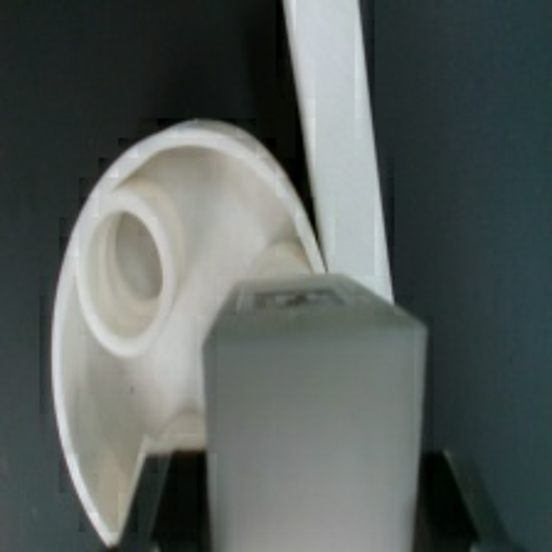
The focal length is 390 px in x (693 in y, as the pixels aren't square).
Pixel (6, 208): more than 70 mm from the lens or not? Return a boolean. true
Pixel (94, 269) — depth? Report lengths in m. That's 0.130 m.
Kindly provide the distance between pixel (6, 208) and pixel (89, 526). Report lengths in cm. Just about 8.5 cm.
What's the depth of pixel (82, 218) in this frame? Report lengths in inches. It's roughly 4.8 in from the lens.
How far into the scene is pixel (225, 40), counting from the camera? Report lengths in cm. Estimated at 14.6 cm.
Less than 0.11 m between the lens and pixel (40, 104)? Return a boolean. false
